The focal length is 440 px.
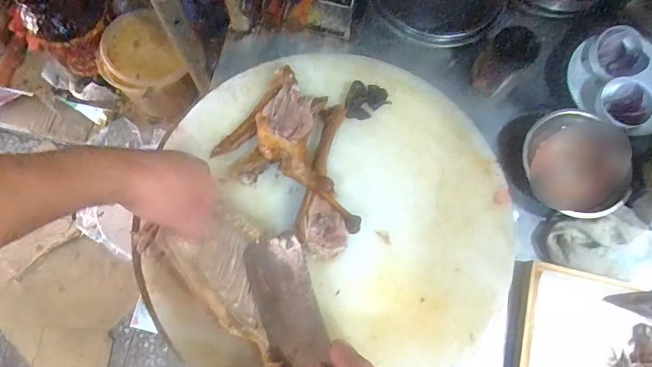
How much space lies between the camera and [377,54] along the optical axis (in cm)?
76.6

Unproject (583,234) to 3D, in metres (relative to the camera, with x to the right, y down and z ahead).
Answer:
(0.375, 0.074, 0.636)

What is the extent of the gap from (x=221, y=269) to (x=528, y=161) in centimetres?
47.0

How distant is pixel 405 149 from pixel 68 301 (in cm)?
122.3

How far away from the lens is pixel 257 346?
1.546 ft

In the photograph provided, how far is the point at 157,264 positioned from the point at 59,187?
7.48 inches

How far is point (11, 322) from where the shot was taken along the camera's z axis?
1.292 m

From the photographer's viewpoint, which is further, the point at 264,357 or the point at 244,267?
the point at 244,267

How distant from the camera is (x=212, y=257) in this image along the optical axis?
1.698ft

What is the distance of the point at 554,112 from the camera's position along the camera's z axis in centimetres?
68.1

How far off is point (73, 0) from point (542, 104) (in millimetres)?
831

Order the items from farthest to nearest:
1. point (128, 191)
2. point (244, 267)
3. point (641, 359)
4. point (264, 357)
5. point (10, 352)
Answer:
point (10, 352)
point (641, 359)
point (244, 267)
point (264, 357)
point (128, 191)

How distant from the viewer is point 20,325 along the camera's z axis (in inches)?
50.83

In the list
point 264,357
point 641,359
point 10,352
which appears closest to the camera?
point 264,357

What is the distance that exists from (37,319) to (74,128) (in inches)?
23.28

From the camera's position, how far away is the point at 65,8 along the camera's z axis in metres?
0.784

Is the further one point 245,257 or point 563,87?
point 563,87

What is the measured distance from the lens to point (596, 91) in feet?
2.373

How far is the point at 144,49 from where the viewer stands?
2.754 feet

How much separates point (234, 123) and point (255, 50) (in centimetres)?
23.8

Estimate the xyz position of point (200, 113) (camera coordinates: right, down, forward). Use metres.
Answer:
(-0.166, -0.092, 0.581)

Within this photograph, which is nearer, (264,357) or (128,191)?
(128,191)

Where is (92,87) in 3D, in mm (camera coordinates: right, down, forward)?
(-495, -204, 926)
